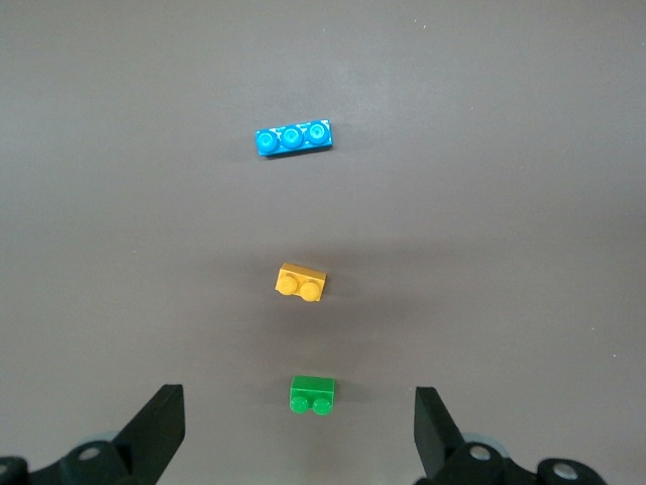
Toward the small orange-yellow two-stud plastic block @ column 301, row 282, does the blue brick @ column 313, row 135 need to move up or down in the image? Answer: Down
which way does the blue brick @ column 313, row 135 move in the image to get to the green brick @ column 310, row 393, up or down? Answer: Down
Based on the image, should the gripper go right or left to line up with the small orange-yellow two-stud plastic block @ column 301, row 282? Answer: Left
